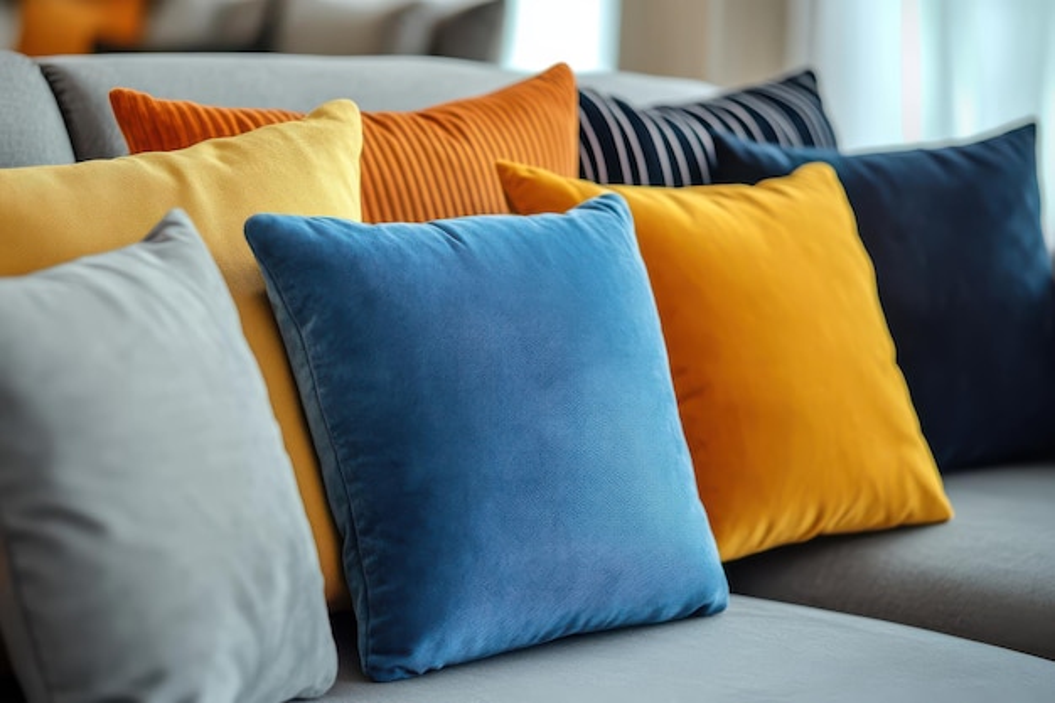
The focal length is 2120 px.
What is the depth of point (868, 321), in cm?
256.0
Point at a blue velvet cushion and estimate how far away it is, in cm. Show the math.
Location: (492, 429)
Edge pixels: (378, 226), (604, 627)
Apparent size = √((604 − 378)² + (627 − 226)²) = 460 px
Physical size ≈ 45.3 cm
Distance from the camera = focal length × physical size ÷ apparent size = 2120 × 45.3 ÷ 460 = 208.8 cm
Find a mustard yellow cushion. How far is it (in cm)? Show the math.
Location: (772, 354)
Edge pixels: (674, 189), (877, 526)
Apparent size = √((877 − 674)² + (526 − 189)²) = 393 px
Physical size ≈ 45.4 cm
Distance from the camera = focal length × physical size ÷ apparent size = 2120 × 45.4 ÷ 393 = 244.9 cm
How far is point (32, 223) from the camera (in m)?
2.006
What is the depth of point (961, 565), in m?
2.418
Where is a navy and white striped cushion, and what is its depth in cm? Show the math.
Location: (693, 128)
Edge pixels: (582, 152), (821, 108)
Apparent size = √((821 − 582)² + (152 − 108)²) = 243 px
Physical size ≈ 31.8 cm
Distance from the camera = focal length × physical size ÷ apparent size = 2120 × 31.8 ÷ 243 = 277.4 cm
